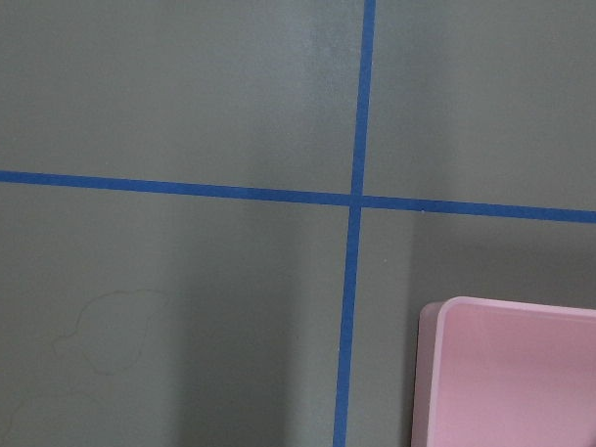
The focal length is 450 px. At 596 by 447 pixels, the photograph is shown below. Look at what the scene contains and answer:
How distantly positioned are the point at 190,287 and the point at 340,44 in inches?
9.91

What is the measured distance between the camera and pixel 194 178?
399 mm

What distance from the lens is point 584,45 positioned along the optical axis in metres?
0.389

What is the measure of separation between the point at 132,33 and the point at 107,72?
0.044m

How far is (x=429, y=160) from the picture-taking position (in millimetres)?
387

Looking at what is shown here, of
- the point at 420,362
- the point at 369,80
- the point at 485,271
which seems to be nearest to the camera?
the point at 420,362

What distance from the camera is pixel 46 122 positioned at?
0.414 m

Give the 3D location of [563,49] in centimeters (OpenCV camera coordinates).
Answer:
(23.2, -15.2, 39.0)

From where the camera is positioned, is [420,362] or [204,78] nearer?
[420,362]

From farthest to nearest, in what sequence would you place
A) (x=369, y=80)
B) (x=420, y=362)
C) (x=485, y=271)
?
(x=369, y=80) > (x=485, y=271) > (x=420, y=362)

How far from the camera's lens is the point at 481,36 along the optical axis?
1.299 feet

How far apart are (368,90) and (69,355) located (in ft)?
1.130

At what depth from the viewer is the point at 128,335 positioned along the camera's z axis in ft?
1.270

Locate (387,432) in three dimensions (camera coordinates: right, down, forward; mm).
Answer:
(71, 168, 364)

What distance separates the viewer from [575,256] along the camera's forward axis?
1.212 feet

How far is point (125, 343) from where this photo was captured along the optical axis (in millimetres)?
386

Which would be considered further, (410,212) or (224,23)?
(224,23)

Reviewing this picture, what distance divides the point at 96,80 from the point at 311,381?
1.081 feet

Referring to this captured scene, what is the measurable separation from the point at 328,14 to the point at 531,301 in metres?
0.305

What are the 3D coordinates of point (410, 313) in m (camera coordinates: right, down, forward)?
(0.093, 0.074, 0.373)

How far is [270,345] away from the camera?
378mm

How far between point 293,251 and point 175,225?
105 mm

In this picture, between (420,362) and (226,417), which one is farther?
(226,417)
